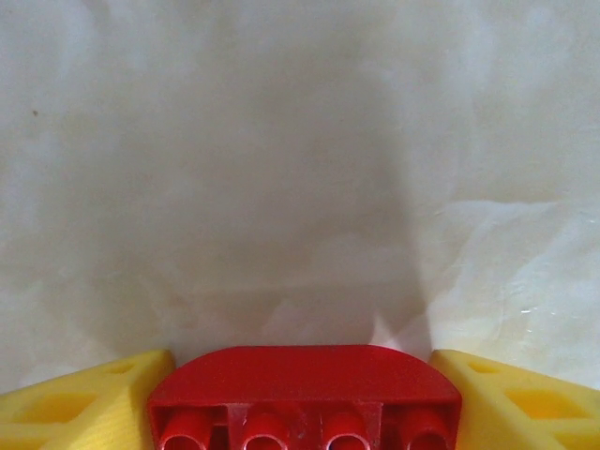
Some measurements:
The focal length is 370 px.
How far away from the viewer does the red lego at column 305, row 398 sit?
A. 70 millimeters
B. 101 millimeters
A.
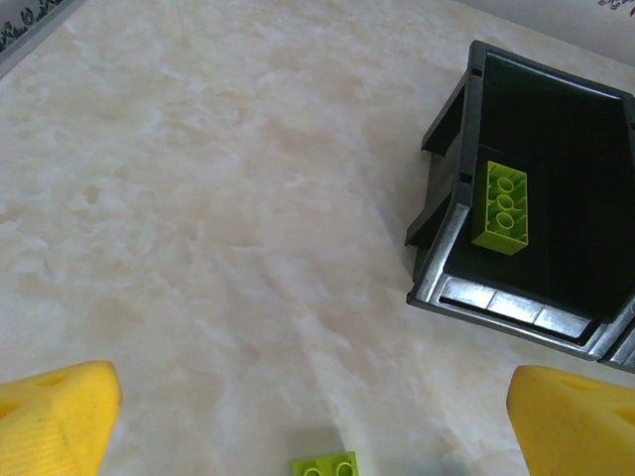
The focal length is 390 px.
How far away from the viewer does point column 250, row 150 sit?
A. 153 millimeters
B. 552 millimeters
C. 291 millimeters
C.
